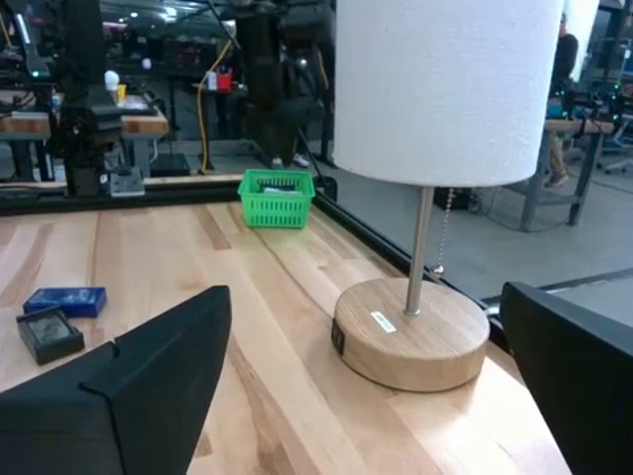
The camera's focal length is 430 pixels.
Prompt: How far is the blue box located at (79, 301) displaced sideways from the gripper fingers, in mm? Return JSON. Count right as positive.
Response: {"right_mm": -250}

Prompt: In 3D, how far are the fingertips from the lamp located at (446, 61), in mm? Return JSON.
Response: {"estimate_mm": 194}

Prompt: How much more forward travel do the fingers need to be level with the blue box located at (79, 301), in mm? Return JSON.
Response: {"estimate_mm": 257}

